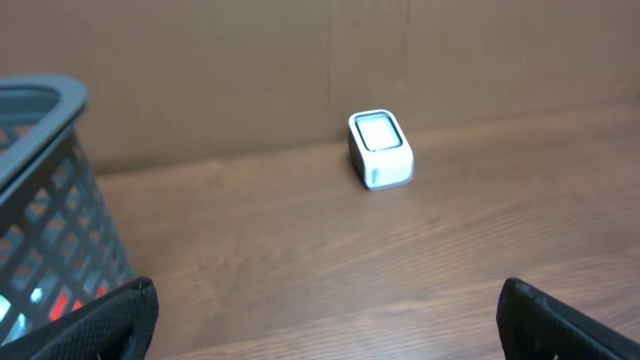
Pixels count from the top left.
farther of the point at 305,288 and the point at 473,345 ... the point at 305,288
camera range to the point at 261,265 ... 46 centimeters
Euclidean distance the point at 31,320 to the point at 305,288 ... 28 centimeters
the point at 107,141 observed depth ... 61 centimeters
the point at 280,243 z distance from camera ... 49 centimeters
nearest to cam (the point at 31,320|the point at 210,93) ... the point at 31,320
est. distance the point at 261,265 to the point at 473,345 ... 28 centimeters
